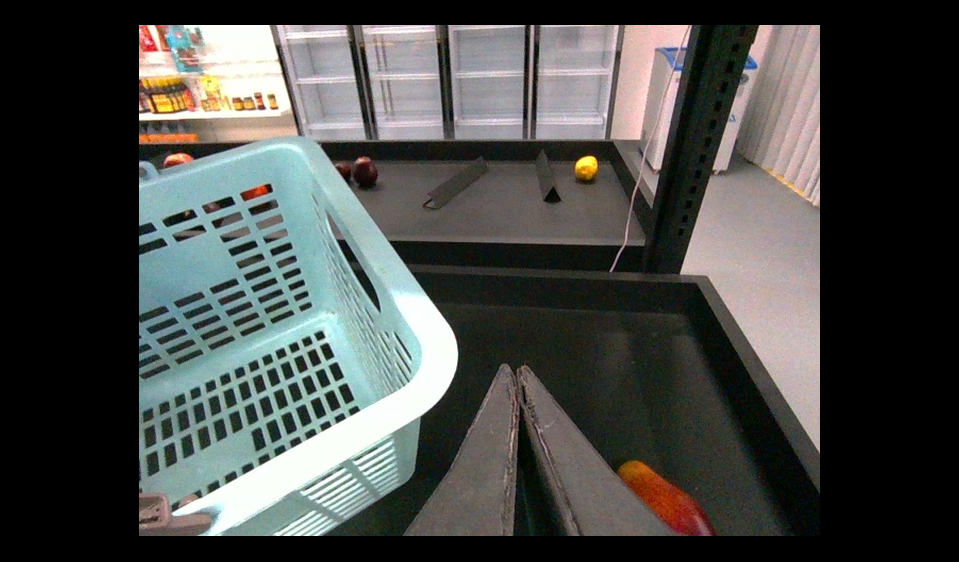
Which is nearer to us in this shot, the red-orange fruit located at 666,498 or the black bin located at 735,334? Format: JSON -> {"answer": "red-orange fruit"}
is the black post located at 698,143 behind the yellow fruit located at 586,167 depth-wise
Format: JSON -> {"answer": false}
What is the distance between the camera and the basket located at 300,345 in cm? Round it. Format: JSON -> {"answer_cm": 44}
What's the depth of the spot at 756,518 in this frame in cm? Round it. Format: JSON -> {"answer_cm": 47}
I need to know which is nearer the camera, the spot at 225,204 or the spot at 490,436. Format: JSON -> {"answer": "spot at 490,436"}
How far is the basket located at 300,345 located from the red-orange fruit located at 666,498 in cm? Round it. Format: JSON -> {"answer_cm": 42}
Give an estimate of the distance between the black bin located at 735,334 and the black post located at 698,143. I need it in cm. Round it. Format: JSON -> {"answer_cm": 29}
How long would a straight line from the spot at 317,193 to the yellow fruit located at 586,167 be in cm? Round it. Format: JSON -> {"answer_cm": 112}
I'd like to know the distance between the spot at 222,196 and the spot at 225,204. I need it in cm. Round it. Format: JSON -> {"answer_cm": 2}
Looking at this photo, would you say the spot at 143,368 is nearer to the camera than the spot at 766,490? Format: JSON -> {"answer": true}
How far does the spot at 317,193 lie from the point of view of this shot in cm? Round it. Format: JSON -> {"answer_cm": 33}
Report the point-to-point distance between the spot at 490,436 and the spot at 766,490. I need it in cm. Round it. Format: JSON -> {"answer_cm": 58}
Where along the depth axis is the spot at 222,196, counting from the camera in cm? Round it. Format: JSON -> {"answer_cm": 34}
